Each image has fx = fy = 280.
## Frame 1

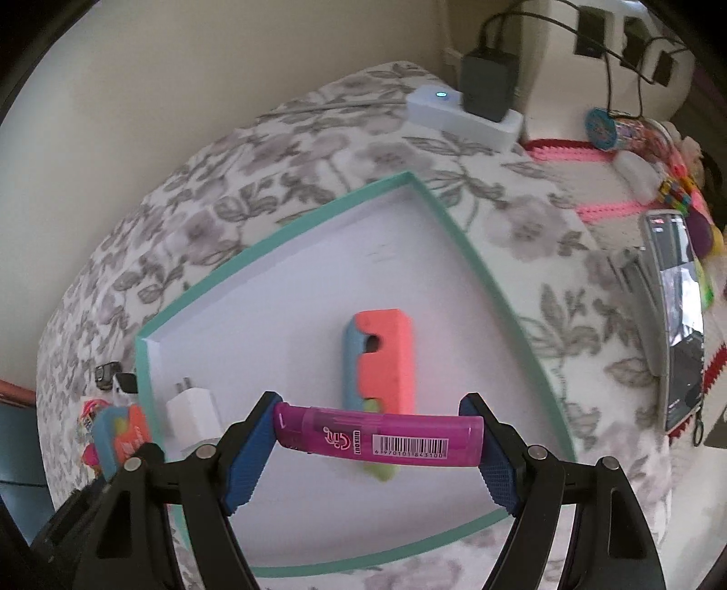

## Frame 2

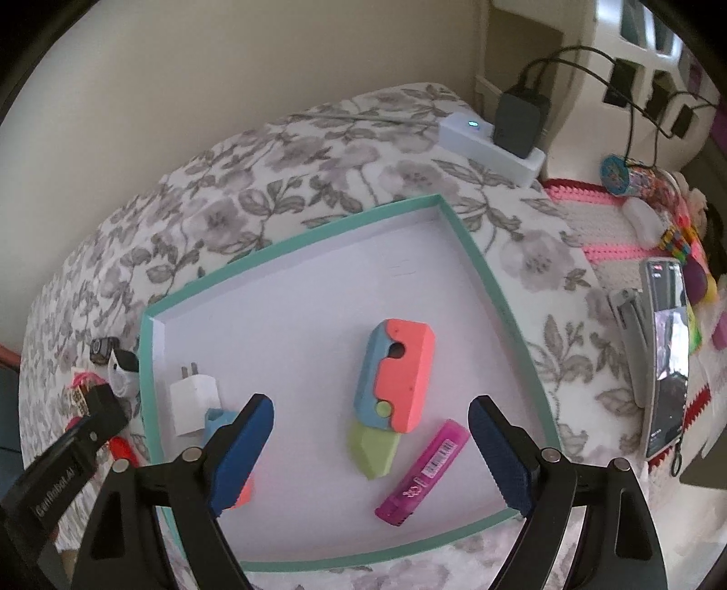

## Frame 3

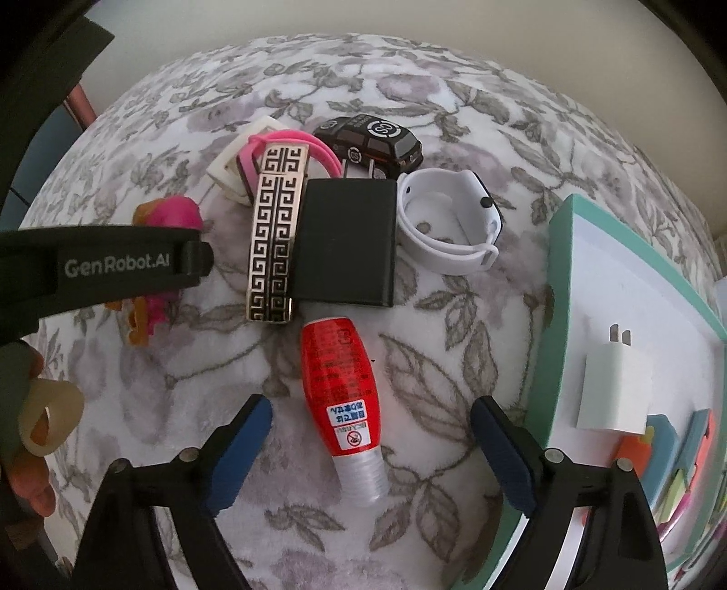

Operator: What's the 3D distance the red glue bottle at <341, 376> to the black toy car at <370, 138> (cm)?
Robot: 12.5 cm
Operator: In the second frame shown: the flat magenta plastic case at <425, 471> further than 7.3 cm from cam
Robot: Yes
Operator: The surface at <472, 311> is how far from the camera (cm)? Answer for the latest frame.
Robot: 12.8 cm
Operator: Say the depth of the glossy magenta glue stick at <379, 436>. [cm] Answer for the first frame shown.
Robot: 8.8 cm
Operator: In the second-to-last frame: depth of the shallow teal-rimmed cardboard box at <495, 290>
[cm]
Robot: 17.3 cm
